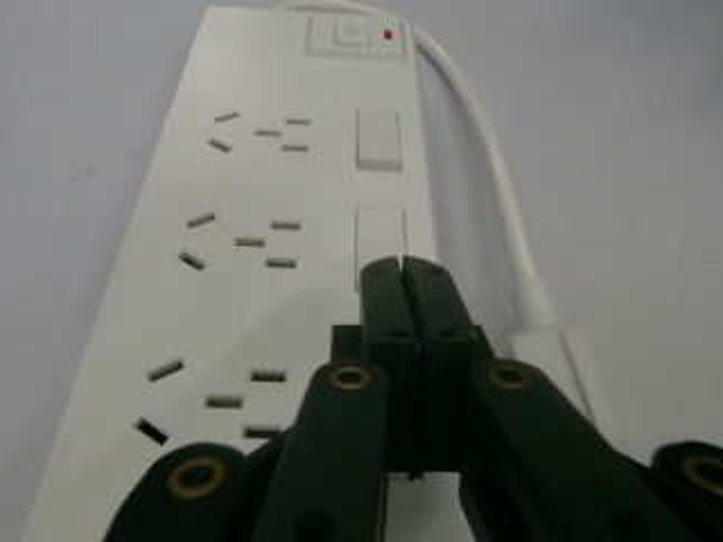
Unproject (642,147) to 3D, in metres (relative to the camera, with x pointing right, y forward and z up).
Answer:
(0.116, 0.204, 0.051)

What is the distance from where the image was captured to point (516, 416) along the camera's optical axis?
6.4cm

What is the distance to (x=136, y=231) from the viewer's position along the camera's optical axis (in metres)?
0.131

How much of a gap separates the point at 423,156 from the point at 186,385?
9.7cm

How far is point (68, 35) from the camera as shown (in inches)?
8.65

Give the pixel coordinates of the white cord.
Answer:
(493, 147)

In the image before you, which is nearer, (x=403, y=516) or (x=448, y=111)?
(x=403, y=516)

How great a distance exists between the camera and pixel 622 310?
15.8 cm

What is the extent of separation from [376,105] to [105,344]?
0.113 metres

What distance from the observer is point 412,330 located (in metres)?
0.081

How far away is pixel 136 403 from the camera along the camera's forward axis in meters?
0.105

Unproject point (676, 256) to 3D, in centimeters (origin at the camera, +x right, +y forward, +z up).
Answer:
(11.0, 17.2, 0.5)

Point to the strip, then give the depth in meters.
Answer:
(245,193), 0.141 meters

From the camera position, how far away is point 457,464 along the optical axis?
0.258 ft

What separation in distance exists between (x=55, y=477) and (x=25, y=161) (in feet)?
0.423

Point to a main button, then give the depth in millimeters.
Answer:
[355,37], 186 millimeters

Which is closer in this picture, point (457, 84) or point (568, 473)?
point (568, 473)

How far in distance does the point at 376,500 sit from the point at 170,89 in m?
0.199

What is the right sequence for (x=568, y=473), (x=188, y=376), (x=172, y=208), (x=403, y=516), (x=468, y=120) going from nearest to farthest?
(x=568, y=473) < (x=403, y=516) < (x=188, y=376) < (x=172, y=208) < (x=468, y=120)

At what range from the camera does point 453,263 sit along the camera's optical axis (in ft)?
0.535
